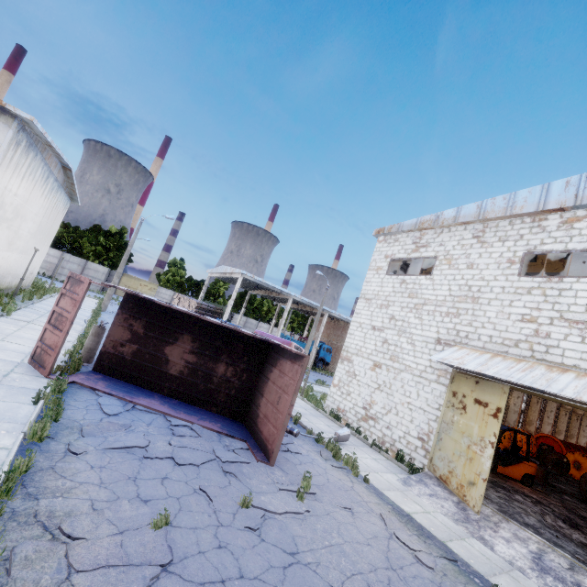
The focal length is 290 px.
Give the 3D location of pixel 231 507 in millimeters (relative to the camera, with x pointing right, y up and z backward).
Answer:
(-1210, -4187, -5738)

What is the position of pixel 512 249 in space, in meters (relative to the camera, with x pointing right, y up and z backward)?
(8.72, 1.77, -11.70)

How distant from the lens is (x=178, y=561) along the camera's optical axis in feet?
13.7

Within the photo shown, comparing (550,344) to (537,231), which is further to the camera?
(537,231)

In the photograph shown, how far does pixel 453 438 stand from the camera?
1055 cm

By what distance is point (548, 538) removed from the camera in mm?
8680

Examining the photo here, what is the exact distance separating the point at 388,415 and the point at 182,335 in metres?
9.75

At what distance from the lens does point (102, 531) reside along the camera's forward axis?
4234 mm

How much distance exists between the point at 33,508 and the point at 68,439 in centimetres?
207

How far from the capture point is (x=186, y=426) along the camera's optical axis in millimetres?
8609

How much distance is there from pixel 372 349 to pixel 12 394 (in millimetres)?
13833

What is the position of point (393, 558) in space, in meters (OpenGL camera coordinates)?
(2.03, -5.36, -5.95)

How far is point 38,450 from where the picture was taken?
5.44 meters

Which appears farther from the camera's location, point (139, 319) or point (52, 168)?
point (52, 168)

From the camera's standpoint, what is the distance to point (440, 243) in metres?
14.5

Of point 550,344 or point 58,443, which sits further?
point 550,344

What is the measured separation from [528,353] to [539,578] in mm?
6049

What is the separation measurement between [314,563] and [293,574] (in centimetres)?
56

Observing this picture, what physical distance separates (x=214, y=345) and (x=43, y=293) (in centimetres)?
2020

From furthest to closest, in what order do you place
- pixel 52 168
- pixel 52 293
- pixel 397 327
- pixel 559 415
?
pixel 559 415
pixel 52 293
pixel 52 168
pixel 397 327

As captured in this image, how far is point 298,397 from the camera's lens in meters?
18.2

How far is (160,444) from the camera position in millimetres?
7137

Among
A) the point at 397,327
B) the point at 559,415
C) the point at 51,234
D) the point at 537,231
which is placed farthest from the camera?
the point at 559,415
